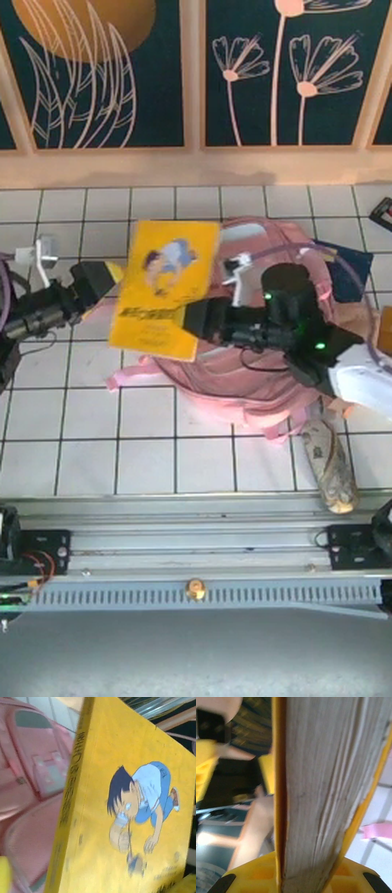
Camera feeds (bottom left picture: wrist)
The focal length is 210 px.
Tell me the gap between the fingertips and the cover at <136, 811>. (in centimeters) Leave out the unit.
7.0
